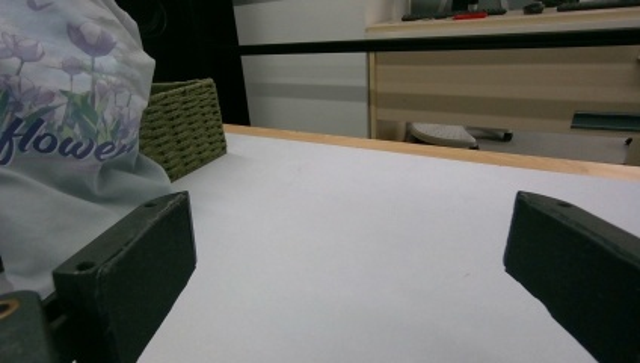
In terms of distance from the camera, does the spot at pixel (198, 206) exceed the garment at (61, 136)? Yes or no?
yes
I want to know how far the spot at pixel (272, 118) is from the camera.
187.9 centimeters
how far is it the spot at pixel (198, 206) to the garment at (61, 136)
14.9 centimeters
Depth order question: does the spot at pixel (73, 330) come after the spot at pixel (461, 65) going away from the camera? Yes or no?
no
